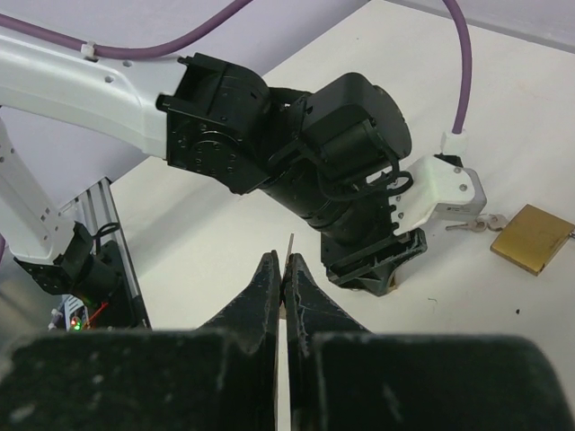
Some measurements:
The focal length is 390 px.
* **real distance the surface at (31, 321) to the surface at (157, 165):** 35cm.
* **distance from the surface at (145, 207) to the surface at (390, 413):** 73cm.
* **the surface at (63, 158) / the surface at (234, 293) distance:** 51cm.
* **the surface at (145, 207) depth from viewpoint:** 71cm.
